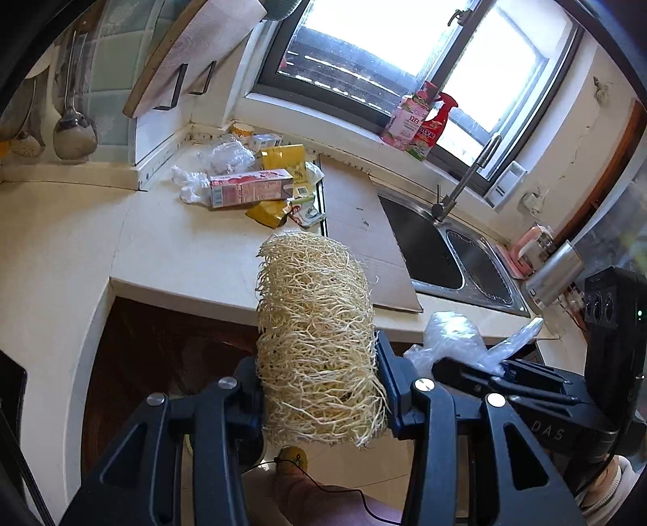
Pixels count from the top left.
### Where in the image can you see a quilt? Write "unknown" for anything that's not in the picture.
unknown

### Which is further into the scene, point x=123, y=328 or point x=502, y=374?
Point x=123, y=328.

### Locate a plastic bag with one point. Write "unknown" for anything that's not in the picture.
x=453, y=340

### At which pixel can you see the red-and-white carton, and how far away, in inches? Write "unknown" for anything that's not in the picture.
x=251, y=188, 14.5 inches

